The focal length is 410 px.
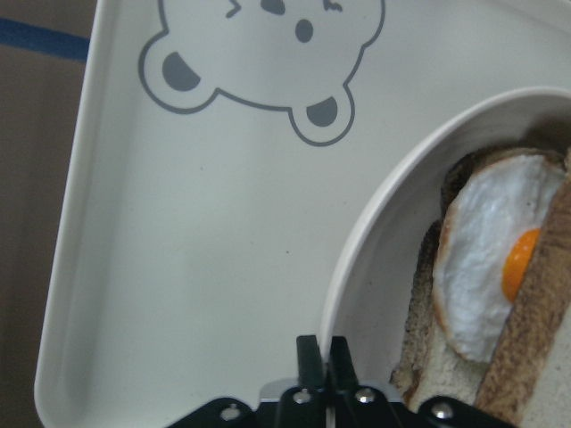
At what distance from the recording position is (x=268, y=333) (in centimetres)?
21.3

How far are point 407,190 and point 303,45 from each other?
0.290 ft

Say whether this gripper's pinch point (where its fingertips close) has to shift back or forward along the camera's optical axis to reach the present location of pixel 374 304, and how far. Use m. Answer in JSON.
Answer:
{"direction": "forward", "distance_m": 0.021}

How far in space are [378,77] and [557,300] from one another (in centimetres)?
13.3

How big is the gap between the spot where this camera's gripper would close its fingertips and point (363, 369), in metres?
0.03

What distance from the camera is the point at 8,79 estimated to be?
0.17m

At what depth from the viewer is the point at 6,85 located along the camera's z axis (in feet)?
0.54

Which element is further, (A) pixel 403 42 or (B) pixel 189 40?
(A) pixel 403 42

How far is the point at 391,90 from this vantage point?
0.22 meters

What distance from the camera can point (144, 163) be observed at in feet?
0.60

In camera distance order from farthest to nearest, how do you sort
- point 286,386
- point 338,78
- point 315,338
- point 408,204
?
point 338,78, point 408,204, point 315,338, point 286,386

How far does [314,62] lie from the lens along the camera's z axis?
20.4cm

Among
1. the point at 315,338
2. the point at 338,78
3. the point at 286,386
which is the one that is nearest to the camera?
the point at 286,386

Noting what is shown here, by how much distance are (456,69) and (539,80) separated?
61 millimetres

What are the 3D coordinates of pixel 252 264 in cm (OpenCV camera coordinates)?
(-1.7, 2.4, 20.6)

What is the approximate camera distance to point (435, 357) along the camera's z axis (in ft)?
0.58

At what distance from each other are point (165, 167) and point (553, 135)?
17.3 cm

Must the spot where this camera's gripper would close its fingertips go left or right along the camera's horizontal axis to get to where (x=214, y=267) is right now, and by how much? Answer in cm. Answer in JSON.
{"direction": "left", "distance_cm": 4.8}

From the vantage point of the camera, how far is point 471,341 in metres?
0.17

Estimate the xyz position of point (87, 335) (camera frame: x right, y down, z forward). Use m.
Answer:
(-0.089, 0.054, 0.184)

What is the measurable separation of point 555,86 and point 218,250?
227mm

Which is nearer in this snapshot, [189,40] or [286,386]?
[286,386]

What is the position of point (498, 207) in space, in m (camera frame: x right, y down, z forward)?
(0.085, -0.003, 0.168)

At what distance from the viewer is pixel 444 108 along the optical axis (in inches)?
9.10

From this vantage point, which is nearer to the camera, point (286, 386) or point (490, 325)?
point (286, 386)

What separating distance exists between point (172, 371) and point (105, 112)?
123 mm

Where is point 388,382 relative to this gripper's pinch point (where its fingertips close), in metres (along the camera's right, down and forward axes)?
(0.034, 0.019, 0.029)
